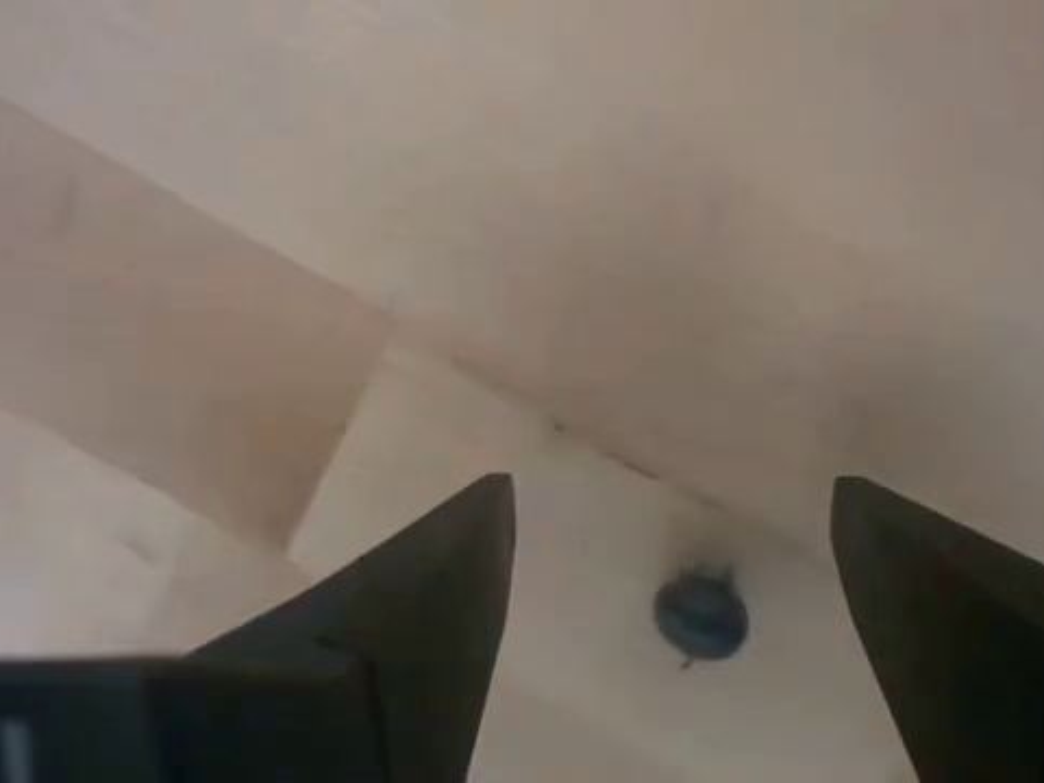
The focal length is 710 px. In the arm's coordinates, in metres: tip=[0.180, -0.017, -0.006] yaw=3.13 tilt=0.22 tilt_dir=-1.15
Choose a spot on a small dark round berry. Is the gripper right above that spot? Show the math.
Small dark round berry: at (699, 616)
Going straight down, the gripper lands at: (689, 489)
Error right in the image ~ 0.002 m
Error up in the image ~ -0.022 m
Image right, in the arm's axes = (cos(yaw), sin(yaw)) = (cos(3.13), sin(3.13)) = (-1.000, 0.012)
Image up, in the arm's axes = (-sin(yaw), cos(yaw)) = (-0.012, -1.000)
Move = error right * image right + error up * image up = 0.002 * (-1.000, 0.012) + (-0.022) * (-0.012, -1.000) = (-0.002, 0.022) m
Target = tip + move = (0.180, -0.017) + (-0.002, 0.022) = (0.178, 0.005) m
Length of the move = sqrt((-0.002)**2 + 0.022**2) = 0.022 m
Lined up (within 0.02 m)? 0.022 >= 0.02, so no
